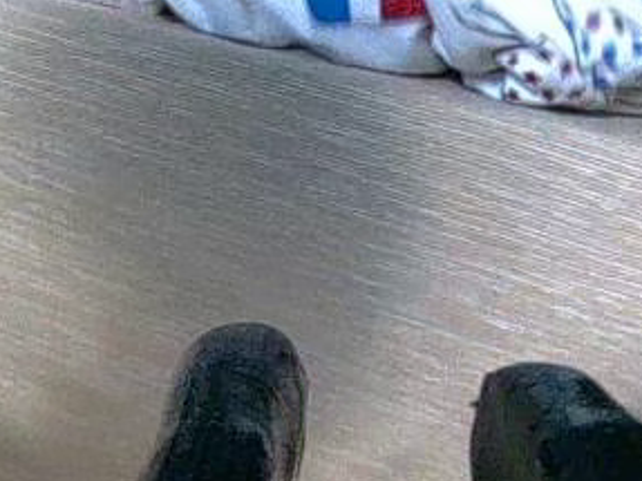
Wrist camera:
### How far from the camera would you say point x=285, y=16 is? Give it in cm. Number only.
26.0

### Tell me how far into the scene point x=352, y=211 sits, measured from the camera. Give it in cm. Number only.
27.1

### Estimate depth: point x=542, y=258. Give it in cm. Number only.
26.1

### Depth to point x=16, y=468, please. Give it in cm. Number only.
38.1

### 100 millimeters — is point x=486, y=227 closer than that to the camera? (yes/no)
No

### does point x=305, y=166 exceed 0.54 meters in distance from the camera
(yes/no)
No

